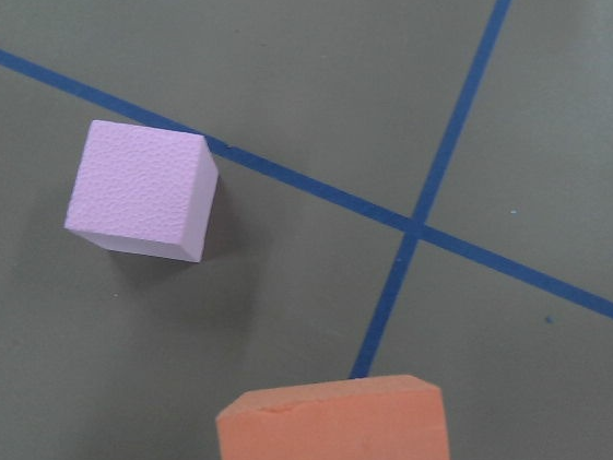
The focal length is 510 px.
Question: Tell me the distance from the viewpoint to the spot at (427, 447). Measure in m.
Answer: 0.137 m

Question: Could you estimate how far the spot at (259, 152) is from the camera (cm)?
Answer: 33.5 cm

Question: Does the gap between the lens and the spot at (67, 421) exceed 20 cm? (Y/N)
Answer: Y

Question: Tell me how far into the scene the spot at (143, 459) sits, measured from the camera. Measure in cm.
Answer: 29.7 cm

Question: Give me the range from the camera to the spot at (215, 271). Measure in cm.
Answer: 31.9 cm

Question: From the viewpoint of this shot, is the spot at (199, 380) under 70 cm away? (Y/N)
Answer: Y

